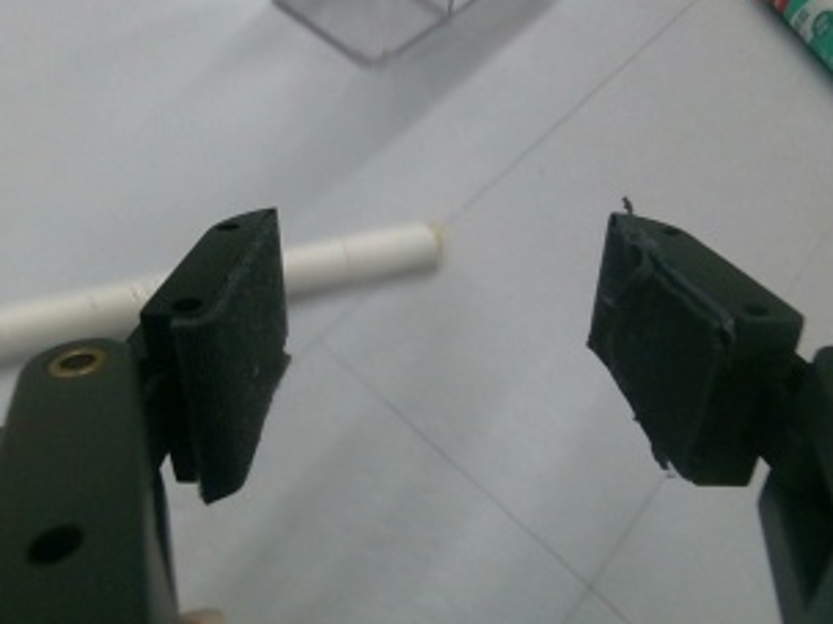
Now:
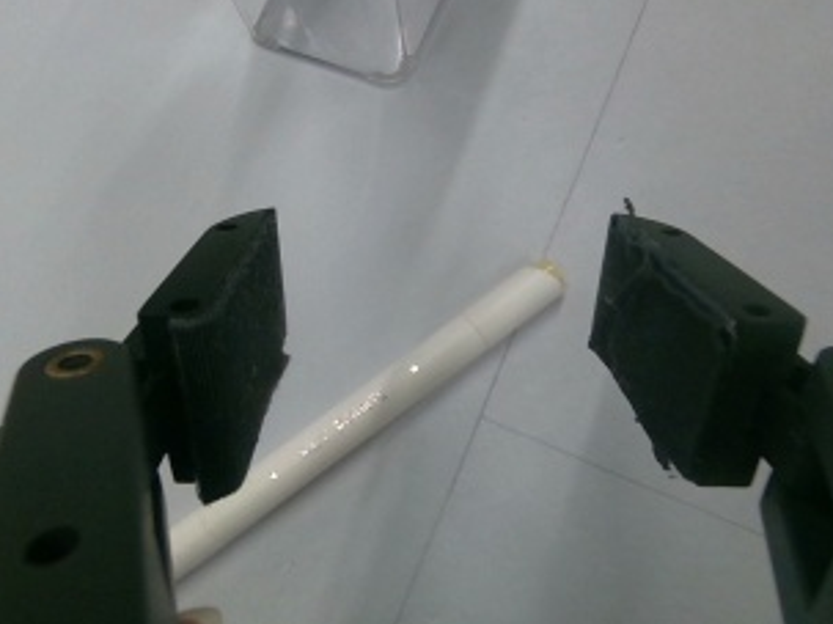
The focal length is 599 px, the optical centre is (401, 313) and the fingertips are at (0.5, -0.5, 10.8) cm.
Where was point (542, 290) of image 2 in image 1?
[421, 242]
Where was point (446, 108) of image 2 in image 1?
[404, 97]
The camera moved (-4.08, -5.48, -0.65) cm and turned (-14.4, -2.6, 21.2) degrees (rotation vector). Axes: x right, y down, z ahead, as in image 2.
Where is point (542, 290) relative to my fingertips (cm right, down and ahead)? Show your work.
In image 1: (421, 242)
Lens distortion: small
Without the rotation = (421, 242) rotated by (14.4, 2.6, -21.2) degrees = (392, 77)
Parallax in y = 77 − 290 = -213 px
Pixels from centre = 77 − 313 = -236 px
Depth = (focal length × move down − pixels from centre × move ahead) / parallax = (599 × (-5.48) − (-236) × (-0.65)) / (-213) = (-3282.52 − 153.4) / (-213) = -3435.92 / (-213) = 16.1 cm
Right of the camera = (x − centre x) × depth / focal length = (542 − 401) × 16.1 / 599 = 3.8 cm
Down from the camera = (y − centre y) × depth / focal length = (290 − 313) × 16.1 / 599 = -0.6 cm
Offset = (right, down, depth) − fingertips = (3.8, -0.6, 16.1) − (0.5, -0.5, 10.8) = (3.3, -0.1, 5.3) cm
Between the fingers? no
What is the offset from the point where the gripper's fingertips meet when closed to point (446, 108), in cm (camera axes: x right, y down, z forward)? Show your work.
In image 1: (404, 97)
Lens distortion: small
Without the rotation = (404, 97) rotated by (14.4, 2.6, -21.2) degrees = (314, -79)
Parallax in y = -79 − 108 = -187 px
Pixels from centre = -79 − 313 = -392 px
Depth = (focal length × move down − pixels from centre × move ahead) / parallax = (599 × (-5.48) − (-392) × (-0.65)) / (-187) = (-3282.52 − 254.8) / (-187) = -3537.32 / (-187) = 18.9 cm
Right of the camera = (x − centre x) × depth / focal length = (446 − 401) × 18.9 / 599 = 1.4 cm
Down from the camera = (y − centre y) × depth / focal length = (108 − 313) × 18.9 / 599 = -6.5 cm
Offset = (right, down, depth) − fingertips = (1.4, -6.5, 18.9) − (0.5, -0.5, 10.8) = (0.9, -6.0, 8.1) cm
Between the fingers? no
